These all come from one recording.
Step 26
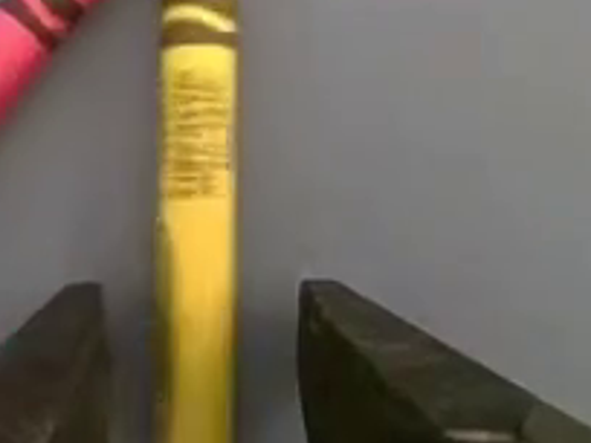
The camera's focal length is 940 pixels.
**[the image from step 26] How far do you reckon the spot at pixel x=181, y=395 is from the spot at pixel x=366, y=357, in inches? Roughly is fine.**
roughly 1 inch

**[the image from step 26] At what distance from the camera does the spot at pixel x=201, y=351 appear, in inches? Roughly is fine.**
Roughly 4 inches from the viewpoint.

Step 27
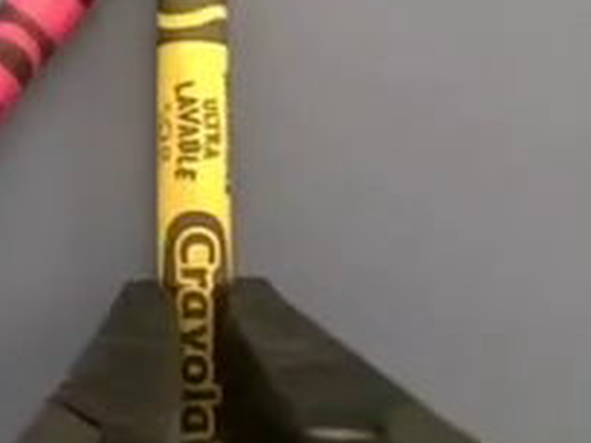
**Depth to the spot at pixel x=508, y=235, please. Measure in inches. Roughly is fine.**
It's about 5 inches away.

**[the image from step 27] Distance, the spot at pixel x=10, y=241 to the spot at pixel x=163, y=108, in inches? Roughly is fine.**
1 inch

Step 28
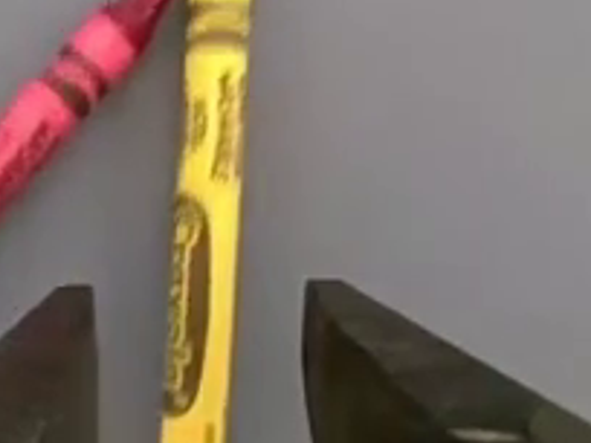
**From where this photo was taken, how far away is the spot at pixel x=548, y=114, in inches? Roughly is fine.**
6 inches or so.

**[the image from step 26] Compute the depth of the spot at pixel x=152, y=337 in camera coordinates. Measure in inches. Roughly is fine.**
Roughly 4 inches.

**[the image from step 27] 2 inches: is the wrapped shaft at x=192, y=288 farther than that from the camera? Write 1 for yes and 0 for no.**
1

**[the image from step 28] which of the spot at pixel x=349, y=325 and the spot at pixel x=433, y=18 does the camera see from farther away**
That's the spot at pixel x=433, y=18.

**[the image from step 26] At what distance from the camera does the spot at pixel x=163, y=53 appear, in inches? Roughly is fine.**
4 inches from the camera.

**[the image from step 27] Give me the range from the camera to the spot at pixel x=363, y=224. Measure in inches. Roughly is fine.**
5 inches.

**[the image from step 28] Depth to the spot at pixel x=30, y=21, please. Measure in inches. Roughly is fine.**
5 inches from the camera.

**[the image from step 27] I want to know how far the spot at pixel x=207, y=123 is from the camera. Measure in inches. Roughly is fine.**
It's about 4 inches away.

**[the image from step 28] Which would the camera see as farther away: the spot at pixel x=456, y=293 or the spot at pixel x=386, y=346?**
The spot at pixel x=456, y=293 lies farther out.

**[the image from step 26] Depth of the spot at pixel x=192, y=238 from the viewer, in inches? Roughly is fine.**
4 inches or so.

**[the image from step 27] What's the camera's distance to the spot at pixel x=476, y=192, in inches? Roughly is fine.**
Roughly 5 inches from the viewpoint.

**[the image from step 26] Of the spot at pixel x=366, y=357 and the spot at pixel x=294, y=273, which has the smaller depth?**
The spot at pixel x=366, y=357, by the look of it.

